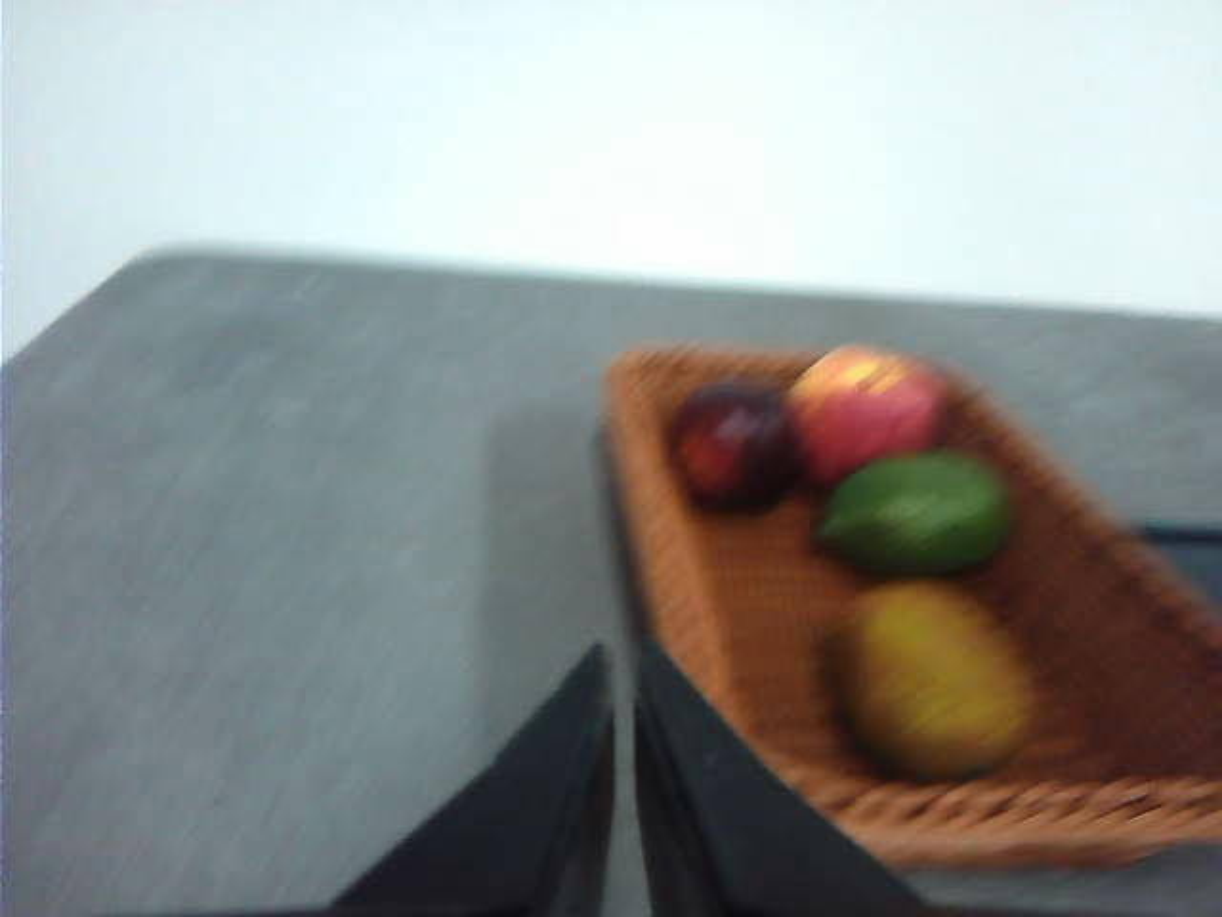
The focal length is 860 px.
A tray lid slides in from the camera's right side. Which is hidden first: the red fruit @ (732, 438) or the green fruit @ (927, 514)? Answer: the green fruit
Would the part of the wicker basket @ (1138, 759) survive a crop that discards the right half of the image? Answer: no
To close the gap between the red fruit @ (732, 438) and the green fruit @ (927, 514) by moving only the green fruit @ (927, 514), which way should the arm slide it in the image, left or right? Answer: left
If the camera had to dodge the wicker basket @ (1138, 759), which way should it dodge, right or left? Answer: left
